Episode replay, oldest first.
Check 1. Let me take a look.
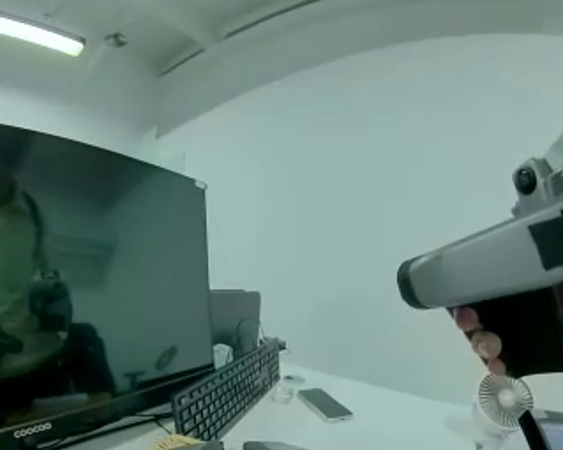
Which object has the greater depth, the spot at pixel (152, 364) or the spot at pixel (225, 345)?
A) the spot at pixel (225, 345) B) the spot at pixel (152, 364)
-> A)
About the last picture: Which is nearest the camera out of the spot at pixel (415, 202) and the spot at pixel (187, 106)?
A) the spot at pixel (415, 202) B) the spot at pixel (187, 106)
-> A)
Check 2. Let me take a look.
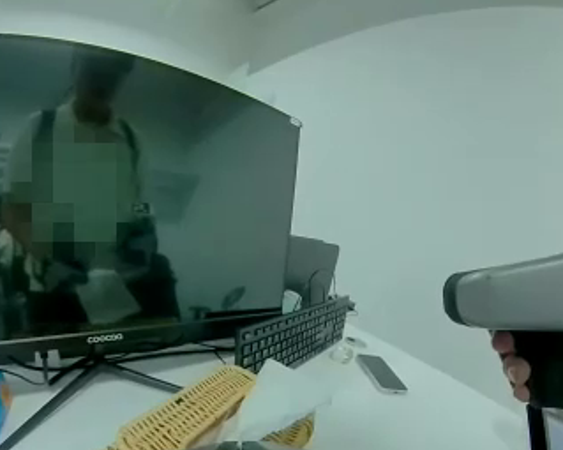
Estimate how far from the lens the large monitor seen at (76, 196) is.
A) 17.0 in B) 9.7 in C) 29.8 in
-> B)
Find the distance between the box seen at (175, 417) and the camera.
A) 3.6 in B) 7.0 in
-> B)
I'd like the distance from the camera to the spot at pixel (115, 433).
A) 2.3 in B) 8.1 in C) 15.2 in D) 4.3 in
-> B)
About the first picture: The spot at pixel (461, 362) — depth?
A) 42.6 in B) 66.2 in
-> A)
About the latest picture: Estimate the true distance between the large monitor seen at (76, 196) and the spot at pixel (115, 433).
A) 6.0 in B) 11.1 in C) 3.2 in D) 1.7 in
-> B)
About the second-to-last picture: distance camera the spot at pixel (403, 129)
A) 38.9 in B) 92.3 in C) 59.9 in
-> C)
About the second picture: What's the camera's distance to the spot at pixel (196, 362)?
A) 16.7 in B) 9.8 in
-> A)
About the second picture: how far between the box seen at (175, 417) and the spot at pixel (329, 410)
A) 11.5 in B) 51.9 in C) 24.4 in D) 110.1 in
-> A)
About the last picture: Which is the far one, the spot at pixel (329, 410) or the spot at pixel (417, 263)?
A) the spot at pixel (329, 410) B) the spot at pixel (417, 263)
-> B)
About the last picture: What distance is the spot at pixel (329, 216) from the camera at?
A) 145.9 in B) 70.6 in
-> B)
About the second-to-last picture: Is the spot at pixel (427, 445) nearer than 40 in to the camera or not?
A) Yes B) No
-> A)
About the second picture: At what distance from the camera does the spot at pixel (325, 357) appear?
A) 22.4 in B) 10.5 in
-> A)
